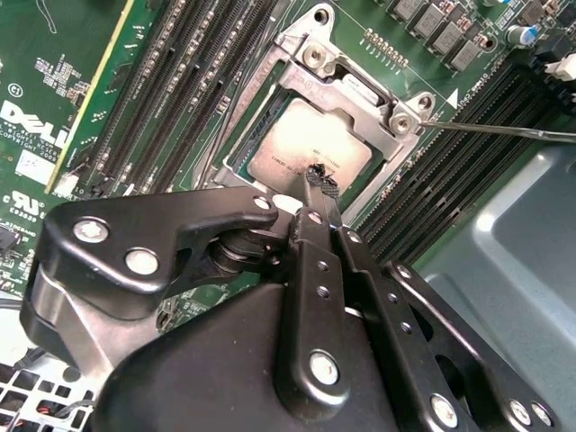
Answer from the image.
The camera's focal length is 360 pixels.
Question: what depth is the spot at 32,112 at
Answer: 14.0 cm.

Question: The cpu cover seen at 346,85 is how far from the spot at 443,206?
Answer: 8.0 cm.

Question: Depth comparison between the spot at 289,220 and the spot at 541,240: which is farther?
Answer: The spot at 541,240.

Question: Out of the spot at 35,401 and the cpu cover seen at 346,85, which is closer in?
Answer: The cpu cover seen at 346,85.

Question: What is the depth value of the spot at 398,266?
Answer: 12.2 cm.

